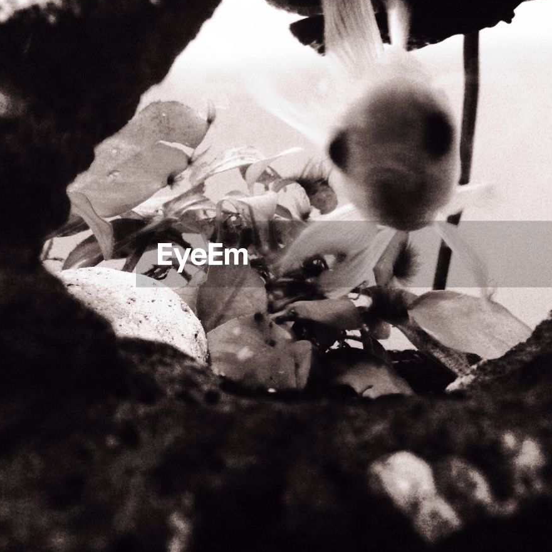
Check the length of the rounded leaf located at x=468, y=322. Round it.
about 5cm
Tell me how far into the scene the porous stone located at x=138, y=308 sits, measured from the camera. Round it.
about 32cm
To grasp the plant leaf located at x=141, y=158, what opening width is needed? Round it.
about 4cm
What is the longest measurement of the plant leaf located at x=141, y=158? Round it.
about 7cm
